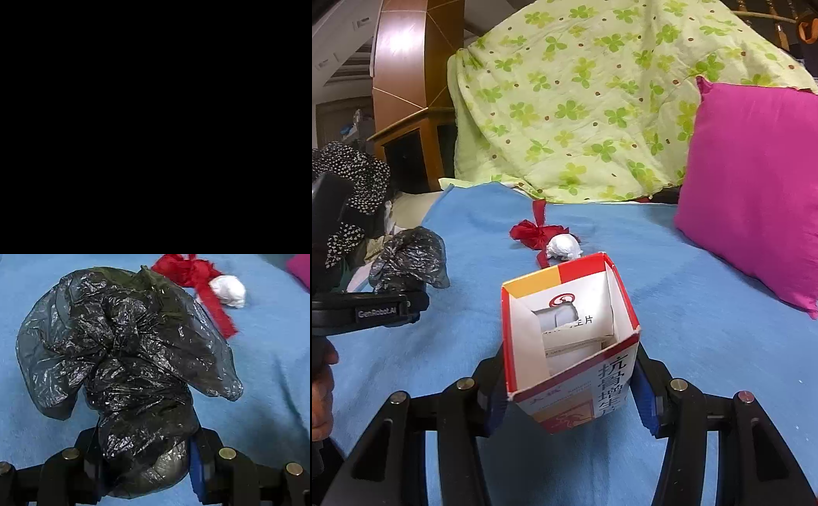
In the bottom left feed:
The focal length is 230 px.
<question>Give me the range from the camera to the black trash bag at pixel [131, 358]. Use m.</question>
<answer>0.092</answer>
<question>How far does the camera sit from the uncollected red ribbon scrap at pixel [194, 272] in m?</question>
<answer>0.315</answer>
<question>Work out how far the blue blanket at pixel [276, 395] is from the camera's viewpoint. Use m.</question>
<answer>0.242</answer>
<question>What's the distance to the surface at [28, 486] from the camera position in m?</question>
<answer>0.067</answer>
<question>Say the depth of the surface at [167, 293]. Use m.</question>
<answer>0.103</answer>
<question>Which is more close to camera, the surface at [235, 282] or the surface at [197, 440]?</question>
<answer>surface at [197, 440]</answer>
<question>How far is the surface at [125, 265] from where the picture was taken in m?</question>
<answer>0.378</answer>
<question>How far apart, point to point, are the blue blanket at pixel [276, 395] and the black trash bag at pixel [131, 358] in m?</question>
<answer>0.216</answer>
